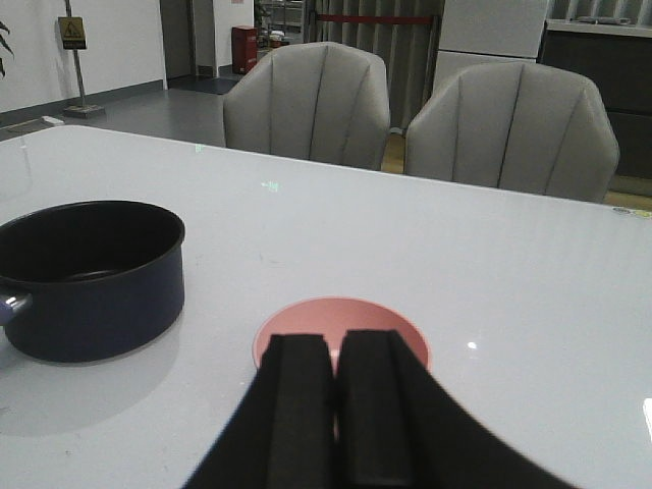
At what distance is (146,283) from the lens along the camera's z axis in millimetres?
427

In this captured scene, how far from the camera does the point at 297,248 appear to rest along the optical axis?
0.65m

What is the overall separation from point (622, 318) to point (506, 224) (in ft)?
0.77

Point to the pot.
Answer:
(92, 275)

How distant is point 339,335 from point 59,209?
12.18 inches

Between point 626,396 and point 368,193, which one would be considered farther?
point 368,193

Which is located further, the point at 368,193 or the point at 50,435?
the point at 368,193

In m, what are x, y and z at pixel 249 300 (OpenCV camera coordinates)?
(-0.087, 0.071, 0.534)

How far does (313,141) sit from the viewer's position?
1334 mm

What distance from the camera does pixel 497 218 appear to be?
75.8 cm

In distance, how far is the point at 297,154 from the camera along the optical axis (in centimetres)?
134.4

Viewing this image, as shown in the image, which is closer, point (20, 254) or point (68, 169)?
point (20, 254)

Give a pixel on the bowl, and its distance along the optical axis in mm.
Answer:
[340,315], 431 mm

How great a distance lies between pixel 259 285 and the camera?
56.0cm

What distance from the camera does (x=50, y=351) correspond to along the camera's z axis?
0.43m

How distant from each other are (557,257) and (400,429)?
0.63m

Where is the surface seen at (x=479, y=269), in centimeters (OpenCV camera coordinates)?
(18.3, 4.4, 61.3)

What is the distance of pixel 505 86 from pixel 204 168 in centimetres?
70.5

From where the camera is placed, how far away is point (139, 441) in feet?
1.20
